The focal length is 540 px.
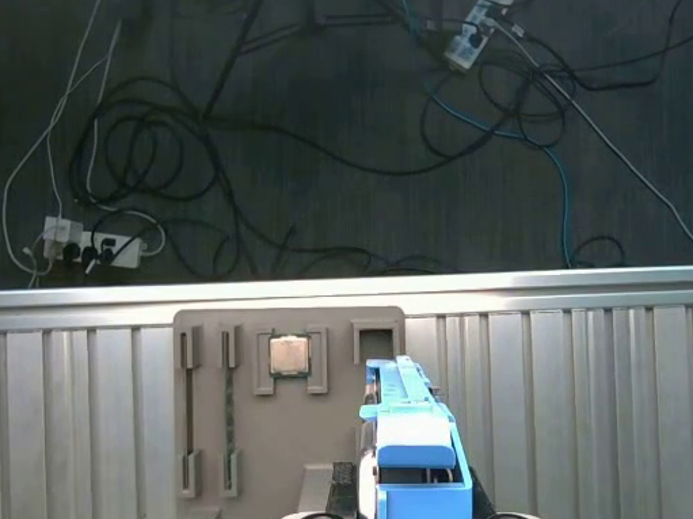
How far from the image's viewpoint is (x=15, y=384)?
19.18 inches

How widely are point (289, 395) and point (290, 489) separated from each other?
0.084m

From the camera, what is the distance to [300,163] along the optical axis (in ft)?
4.239

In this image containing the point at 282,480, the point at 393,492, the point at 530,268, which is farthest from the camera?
the point at 530,268

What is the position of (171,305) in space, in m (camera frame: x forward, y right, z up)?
(0.490, -0.157, -0.042)

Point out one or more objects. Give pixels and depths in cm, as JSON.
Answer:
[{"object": "small square chip", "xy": [290, 354], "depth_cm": 46.4}, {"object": "ribbed metal table", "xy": [593, 412], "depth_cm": 47.2}, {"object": "disk", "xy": [419, 493], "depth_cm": 11.4}, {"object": "grey fixture plate", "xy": [214, 412], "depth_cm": 47.3}]

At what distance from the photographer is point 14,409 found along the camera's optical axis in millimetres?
486

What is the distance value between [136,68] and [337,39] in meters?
0.482

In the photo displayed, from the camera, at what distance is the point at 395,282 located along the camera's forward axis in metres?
0.485

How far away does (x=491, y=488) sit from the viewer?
0.471 metres

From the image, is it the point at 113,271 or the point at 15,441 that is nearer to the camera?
the point at 15,441

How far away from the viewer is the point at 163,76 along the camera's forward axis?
1.313 meters

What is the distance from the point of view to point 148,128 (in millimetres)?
1309

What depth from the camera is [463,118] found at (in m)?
1.281

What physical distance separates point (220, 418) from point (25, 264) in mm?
1063

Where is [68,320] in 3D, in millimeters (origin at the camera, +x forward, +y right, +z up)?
(491, -249, -55)

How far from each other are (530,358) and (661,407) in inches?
5.06

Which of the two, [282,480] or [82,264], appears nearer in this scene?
[282,480]
